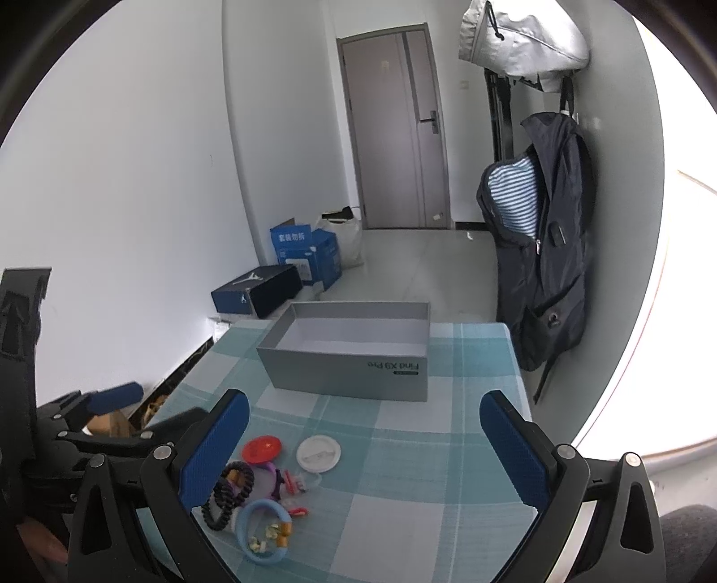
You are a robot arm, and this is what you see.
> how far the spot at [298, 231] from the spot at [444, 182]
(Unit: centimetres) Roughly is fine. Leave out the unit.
148
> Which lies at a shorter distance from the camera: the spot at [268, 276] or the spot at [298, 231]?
spot at [268, 276]
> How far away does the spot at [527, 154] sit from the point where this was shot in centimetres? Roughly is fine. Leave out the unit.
35
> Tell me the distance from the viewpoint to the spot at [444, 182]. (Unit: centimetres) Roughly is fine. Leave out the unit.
217
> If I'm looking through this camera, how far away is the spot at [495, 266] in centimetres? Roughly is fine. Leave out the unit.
156
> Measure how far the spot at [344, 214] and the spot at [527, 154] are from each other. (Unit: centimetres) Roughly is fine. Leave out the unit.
136
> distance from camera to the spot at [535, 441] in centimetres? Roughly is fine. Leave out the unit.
7
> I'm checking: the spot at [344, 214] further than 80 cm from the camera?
yes
